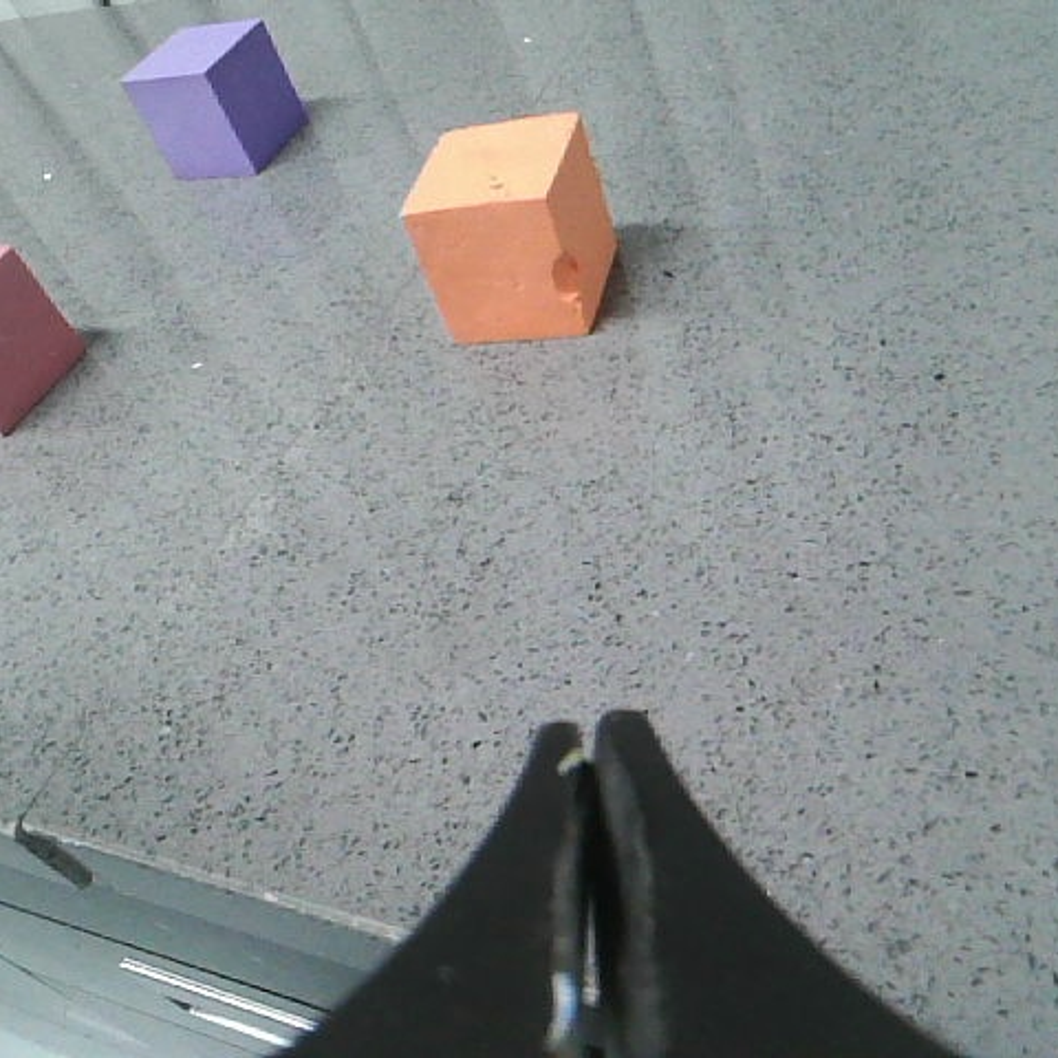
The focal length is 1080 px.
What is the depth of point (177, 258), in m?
0.557
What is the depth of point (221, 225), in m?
0.570
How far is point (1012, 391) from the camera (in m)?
0.346
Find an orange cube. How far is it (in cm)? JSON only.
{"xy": [503, 214], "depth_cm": 39.2}
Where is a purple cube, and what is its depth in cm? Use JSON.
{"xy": [214, 98], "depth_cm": 57.2}
